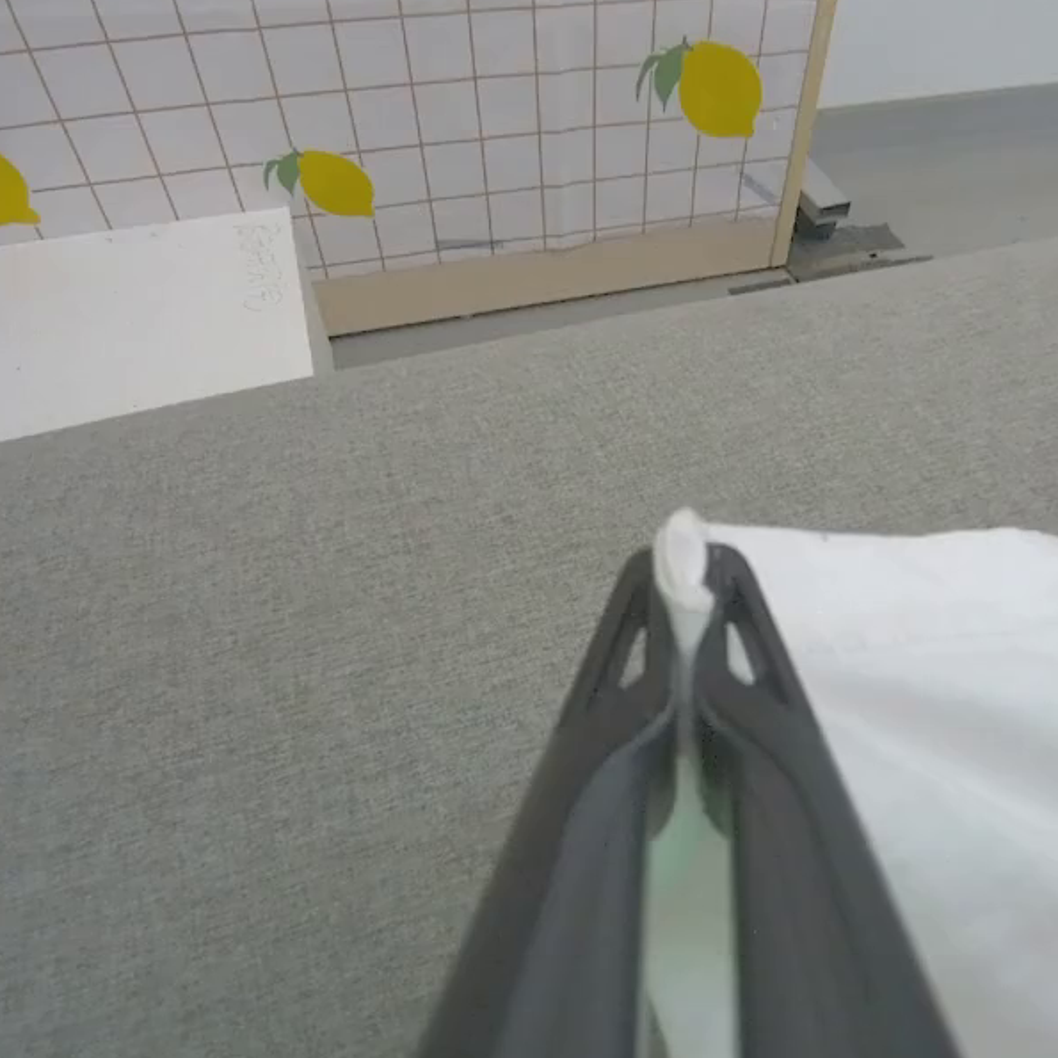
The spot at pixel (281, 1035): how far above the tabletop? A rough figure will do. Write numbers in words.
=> zero centimetres
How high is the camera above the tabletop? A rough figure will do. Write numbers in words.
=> eighteen centimetres
